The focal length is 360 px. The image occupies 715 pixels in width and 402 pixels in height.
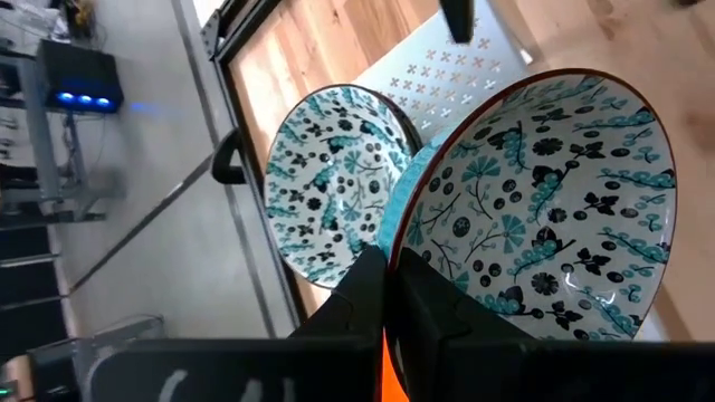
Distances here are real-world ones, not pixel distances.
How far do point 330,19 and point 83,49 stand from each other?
3662 millimetres

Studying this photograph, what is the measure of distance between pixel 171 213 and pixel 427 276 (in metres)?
2.878

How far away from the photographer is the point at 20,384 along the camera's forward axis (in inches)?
105.50

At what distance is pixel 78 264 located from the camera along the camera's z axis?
3.870 metres

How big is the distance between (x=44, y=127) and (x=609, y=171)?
4294 millimetres

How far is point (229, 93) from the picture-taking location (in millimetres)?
595

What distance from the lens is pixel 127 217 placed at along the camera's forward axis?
308.5 centimetres

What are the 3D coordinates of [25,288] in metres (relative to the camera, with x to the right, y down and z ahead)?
(-3.233, 0.814, 3.456)

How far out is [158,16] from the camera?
2612 mm

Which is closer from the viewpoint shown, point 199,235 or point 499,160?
point 499,160

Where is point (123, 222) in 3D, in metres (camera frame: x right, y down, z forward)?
(-2.072, 0.161, 3.141)

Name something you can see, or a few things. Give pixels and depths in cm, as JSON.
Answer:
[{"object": "patterned bowl", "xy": [542, 212], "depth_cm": 15.0}]

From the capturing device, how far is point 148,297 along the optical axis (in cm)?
290.2

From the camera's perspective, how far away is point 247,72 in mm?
578

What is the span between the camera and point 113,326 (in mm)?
3382

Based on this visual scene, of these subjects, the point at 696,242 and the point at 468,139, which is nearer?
the point at 468,139

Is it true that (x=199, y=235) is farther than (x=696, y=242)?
Yes

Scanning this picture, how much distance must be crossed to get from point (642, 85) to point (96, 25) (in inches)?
172.59
